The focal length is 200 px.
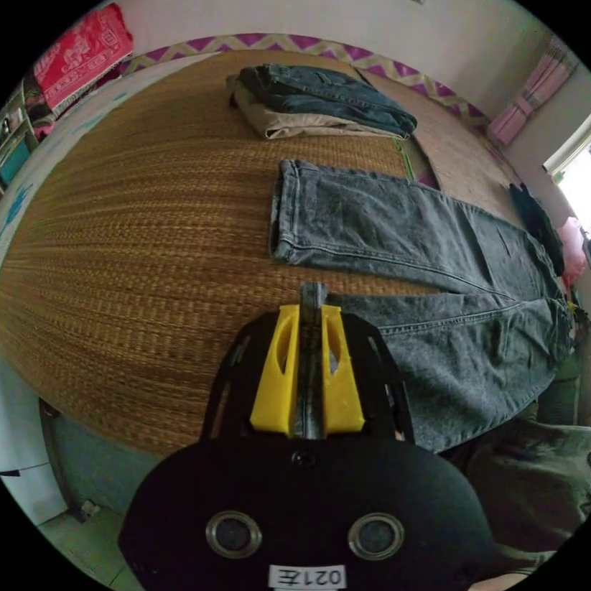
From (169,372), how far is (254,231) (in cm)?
17.7

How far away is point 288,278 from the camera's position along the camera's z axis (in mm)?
217

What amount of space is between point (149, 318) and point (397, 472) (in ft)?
0.745

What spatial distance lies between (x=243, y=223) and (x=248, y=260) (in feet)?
0.174

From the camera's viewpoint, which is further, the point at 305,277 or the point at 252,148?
the point at 252,148

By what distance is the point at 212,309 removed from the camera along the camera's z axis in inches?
7.59

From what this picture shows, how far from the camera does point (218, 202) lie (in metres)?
0.241

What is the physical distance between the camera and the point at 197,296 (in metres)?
0.194

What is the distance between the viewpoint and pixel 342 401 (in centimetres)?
6.6

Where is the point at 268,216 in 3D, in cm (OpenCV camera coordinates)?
(-3.4, -9.9, 24.4)

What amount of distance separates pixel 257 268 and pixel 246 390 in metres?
0.160

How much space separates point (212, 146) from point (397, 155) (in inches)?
14.69

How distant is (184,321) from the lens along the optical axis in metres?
0.184

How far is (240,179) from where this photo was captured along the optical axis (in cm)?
26.0

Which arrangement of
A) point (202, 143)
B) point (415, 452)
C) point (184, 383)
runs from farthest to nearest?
point (202, 143) → point (184, 383) → point (415, 452)

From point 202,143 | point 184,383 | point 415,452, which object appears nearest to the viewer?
point 415,452

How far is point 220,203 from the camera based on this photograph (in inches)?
9.50

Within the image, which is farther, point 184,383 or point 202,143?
point 202,143

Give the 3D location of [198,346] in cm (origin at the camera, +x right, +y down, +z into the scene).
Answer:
(-9.2, 4.7, 17.7)

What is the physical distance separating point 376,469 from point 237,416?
49 mm

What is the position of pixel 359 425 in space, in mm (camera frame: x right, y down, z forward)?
(21, 44, 57)

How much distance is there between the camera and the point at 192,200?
236mm

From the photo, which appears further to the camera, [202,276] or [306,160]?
[306,160]
